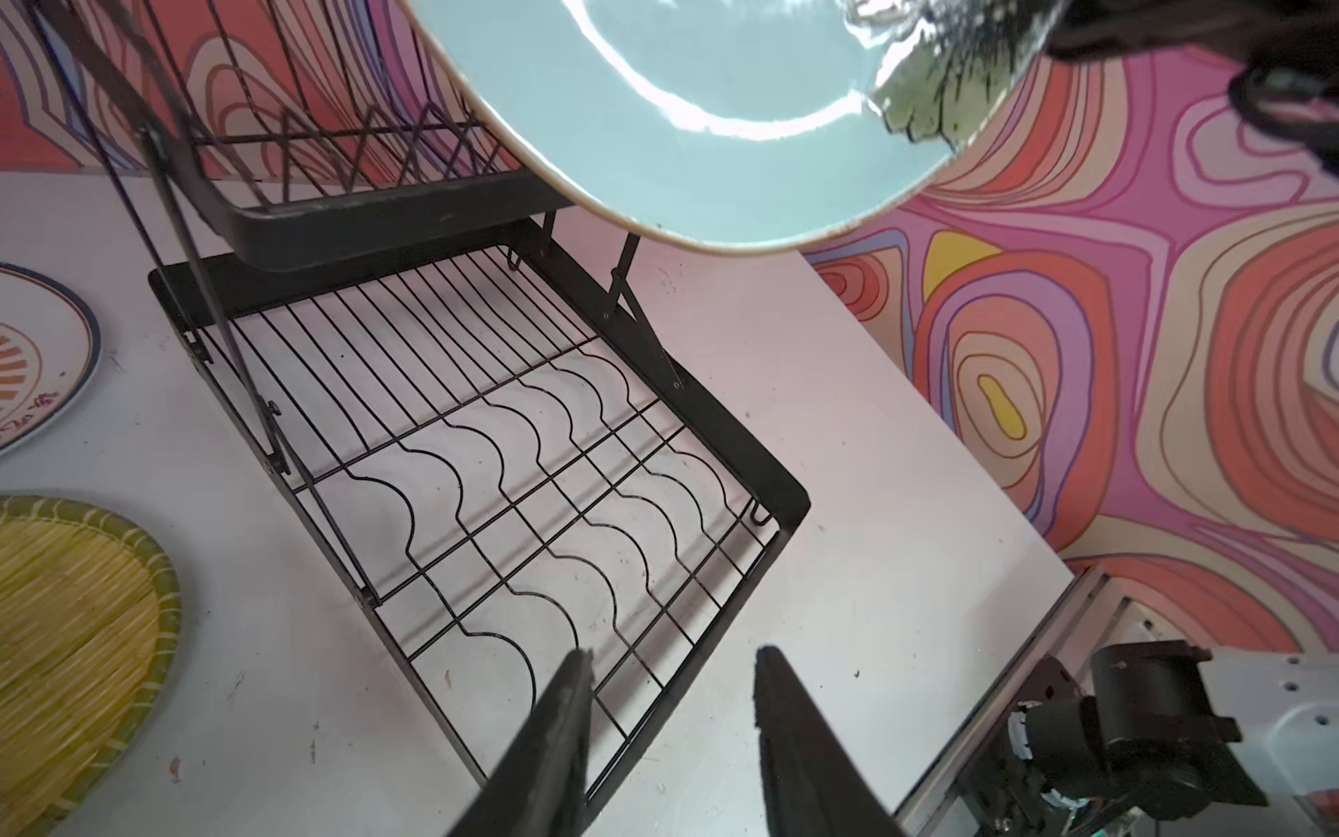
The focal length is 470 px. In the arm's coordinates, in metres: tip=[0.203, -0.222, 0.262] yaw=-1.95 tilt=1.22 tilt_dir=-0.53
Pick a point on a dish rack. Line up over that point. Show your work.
Dish rack: at (537, 501)
Spot straight below the gripper: (510, 796)
Gap right in the image ≈ -0.018 m (measured in the arm's xy plane; from this camera angle, the point appears right of the landing spot)
Gap up in the image ≈ 0.166 m
Image right, in the arm's axes = (cos(yaw), sin(yaw)) = (cos(-1.95), sin(-1.95)) = (-0.370, -0.929)
Image up, in the arm's axes = (-sin(yaw), cos(yaw)) = (0.929, -0.370)
Move = gap right × image right + gap up × image up = -0.018 × (-0.370, -0.929) + 0.166 × (0.929, -0.370) = (0.161, -0.045) m
Target = tip + move = (0.203, -0.222) + (0.161, -0.045) = (0.364, -0.267) m
Distance to move = √(0.161² + (-0.045)²) = 0.167 m
Already lined up (within 0.02 m)? 0.167 ≥ 0.02, so no
